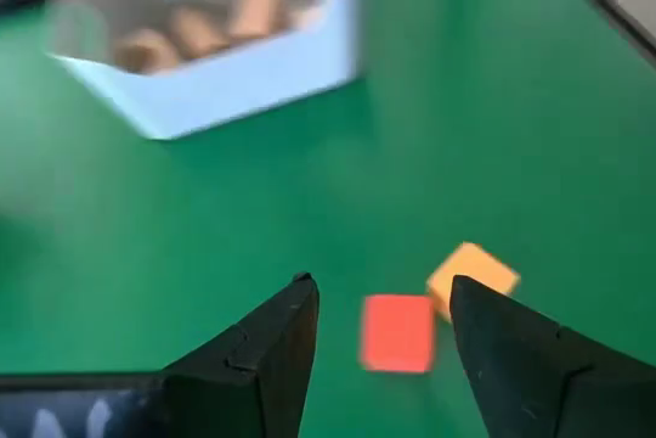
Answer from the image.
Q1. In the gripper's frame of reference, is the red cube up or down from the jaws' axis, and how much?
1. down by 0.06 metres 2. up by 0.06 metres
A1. 1

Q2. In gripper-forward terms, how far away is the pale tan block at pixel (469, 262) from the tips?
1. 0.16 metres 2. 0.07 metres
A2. 2

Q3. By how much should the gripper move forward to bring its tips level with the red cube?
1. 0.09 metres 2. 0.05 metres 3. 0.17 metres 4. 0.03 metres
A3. 2

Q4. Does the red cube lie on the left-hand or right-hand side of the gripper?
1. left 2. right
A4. 2

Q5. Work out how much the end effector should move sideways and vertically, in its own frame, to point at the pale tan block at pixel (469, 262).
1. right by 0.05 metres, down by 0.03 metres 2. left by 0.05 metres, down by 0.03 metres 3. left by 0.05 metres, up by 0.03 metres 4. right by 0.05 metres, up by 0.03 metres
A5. 1

